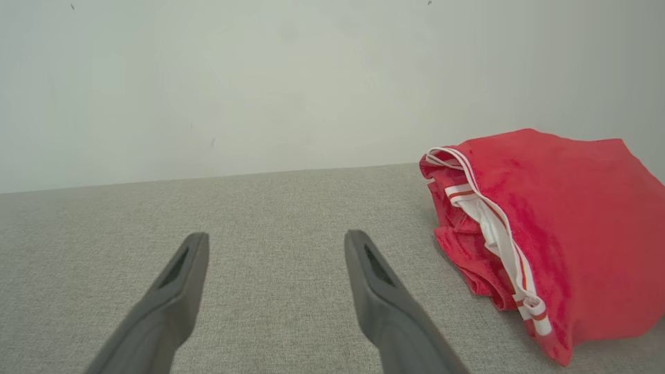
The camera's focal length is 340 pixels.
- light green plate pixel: light green plate not visible
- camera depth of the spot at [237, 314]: 23.2 cm
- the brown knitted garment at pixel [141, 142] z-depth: brown knitted garment not found
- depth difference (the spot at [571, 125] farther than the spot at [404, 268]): 43.9 cm
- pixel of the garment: [567, 234]
